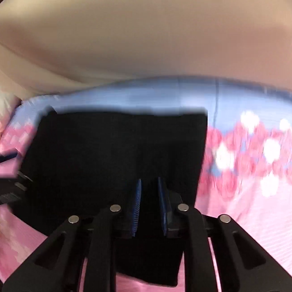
the spot at pixel x=59, y=58 distance from lens	17.4 cm
extra depth of the spot at pixel x=115, y=50 over the spot at pixel x=261, y=185	3.7 cm
far object the spot at pixel x=247, y=119 vs the spot at pixel x=159, y=32	the spot at pixel x=247, y=119
Euclidean distance the spot at pixel x=59, y=58 to the spot at pixel x=115, y=50	11.6 cm
distance from the spot at pixel x=201, y=36 to the spot at pixel x=261, y=185	18.8 cm
